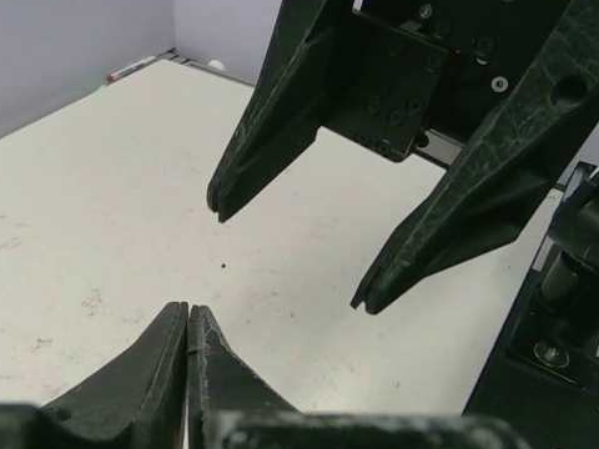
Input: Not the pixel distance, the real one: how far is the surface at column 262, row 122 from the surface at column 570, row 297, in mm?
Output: 482
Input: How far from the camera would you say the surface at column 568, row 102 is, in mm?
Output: 162
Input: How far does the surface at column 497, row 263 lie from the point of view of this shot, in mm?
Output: 659
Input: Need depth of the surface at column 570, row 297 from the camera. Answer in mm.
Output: 565
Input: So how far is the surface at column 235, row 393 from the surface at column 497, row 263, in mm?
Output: 622
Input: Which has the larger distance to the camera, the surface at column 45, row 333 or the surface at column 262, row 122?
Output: surface at column 45, row 333
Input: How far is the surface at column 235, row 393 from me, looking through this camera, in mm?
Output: 82
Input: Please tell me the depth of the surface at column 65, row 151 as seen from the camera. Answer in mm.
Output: 742
